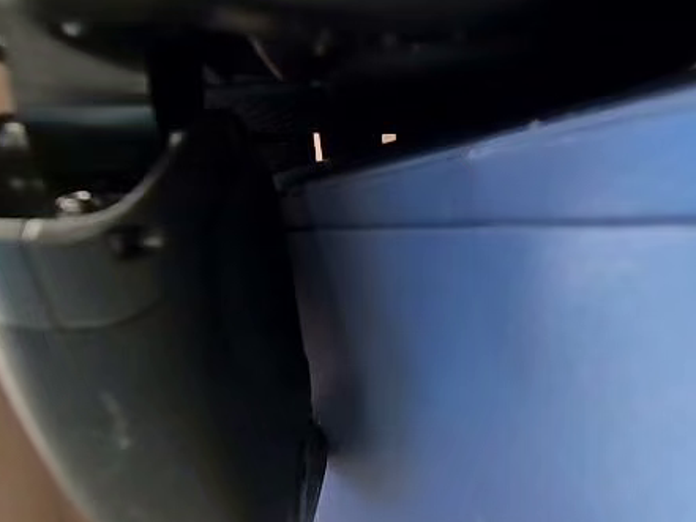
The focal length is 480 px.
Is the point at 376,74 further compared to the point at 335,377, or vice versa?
the point at 335,377

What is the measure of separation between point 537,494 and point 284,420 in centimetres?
4.2

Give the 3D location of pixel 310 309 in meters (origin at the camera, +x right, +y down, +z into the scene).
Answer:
(-0.007, 0.009, 0.086)

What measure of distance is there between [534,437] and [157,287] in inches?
1.95

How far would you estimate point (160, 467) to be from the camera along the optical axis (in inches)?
2.62

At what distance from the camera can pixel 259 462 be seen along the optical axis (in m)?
0.075

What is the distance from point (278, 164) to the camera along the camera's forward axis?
0.292ft

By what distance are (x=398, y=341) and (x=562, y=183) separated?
3.6 centimetres

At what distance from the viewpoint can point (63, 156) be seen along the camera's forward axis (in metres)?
0.060

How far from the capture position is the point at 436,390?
0.224 feet

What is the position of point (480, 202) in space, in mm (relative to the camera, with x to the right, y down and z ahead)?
(15, -7, 51)

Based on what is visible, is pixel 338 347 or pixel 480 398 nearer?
pixel 480 398

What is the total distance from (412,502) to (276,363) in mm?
38

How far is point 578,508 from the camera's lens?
5.7 centimetres

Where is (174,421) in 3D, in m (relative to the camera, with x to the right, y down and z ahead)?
(-0.022, 0.021, 0.064)

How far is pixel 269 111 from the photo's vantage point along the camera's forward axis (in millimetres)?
81

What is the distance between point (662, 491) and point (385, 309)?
41 millimetres

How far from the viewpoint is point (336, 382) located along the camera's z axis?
0.087 m

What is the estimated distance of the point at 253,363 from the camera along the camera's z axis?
2.82 inches

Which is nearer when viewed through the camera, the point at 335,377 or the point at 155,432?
the point at 155,432

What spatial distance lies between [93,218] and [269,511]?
53 millimetres
